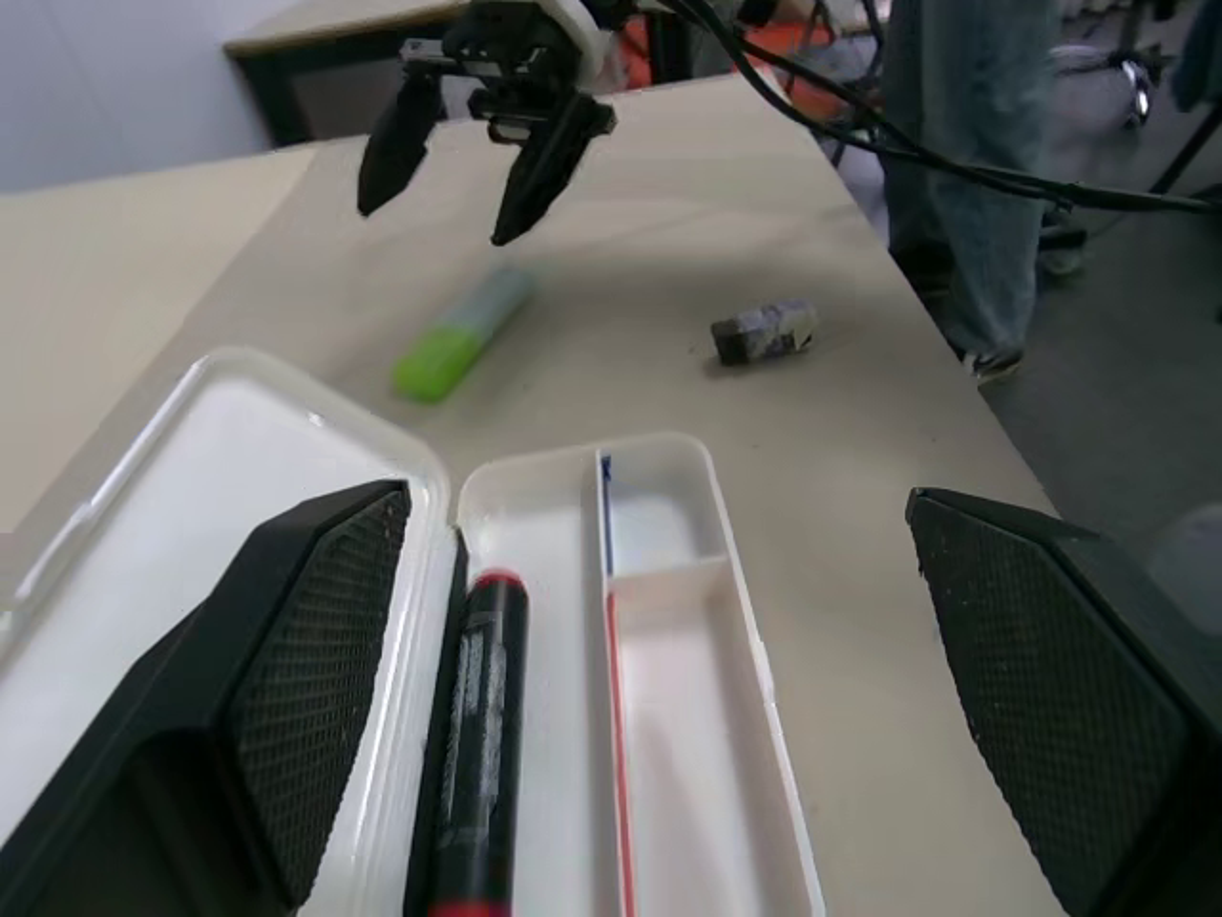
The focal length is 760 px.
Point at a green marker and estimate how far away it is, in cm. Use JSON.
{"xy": [447, 348], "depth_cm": 31.3}
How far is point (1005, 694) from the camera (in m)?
0.08
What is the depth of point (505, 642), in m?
0.19
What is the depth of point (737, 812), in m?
0.16
